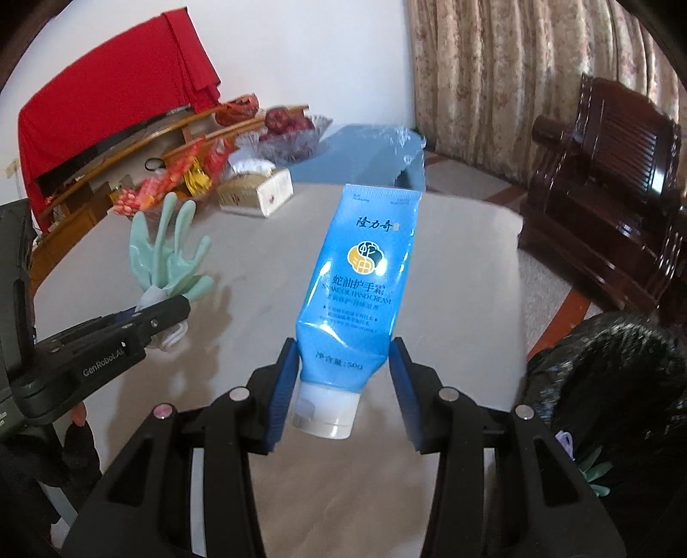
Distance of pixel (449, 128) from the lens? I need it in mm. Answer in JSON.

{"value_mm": 1778}

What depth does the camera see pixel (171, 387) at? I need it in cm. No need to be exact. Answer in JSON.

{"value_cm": 20}

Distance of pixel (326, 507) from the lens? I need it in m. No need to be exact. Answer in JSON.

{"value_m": 0.13}

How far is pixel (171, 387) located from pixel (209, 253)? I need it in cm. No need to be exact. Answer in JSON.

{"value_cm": 22}

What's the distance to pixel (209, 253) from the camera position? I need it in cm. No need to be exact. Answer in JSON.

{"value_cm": 36}

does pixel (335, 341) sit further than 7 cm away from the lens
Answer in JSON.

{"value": true}

